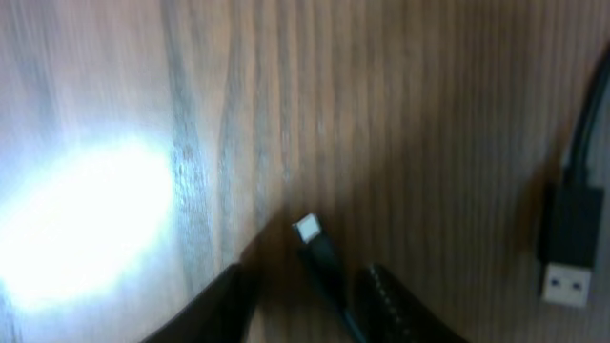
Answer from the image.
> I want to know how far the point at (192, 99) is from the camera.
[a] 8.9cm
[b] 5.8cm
a
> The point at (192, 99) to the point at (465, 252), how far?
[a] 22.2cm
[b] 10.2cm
b
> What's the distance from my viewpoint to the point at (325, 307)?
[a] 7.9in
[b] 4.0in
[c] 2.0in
b
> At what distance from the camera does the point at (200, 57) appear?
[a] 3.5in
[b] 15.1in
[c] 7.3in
a
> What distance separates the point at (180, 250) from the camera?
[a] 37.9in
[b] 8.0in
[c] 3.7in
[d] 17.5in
c
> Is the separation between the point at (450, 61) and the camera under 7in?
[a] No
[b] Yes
b
